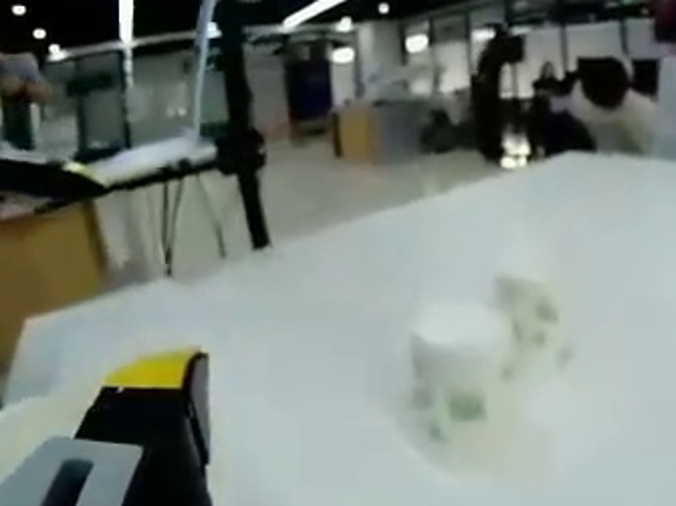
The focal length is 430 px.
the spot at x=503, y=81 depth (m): 4.5
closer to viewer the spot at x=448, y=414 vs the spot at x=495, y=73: spot at x=448, y=414
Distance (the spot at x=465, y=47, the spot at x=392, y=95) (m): 1.2
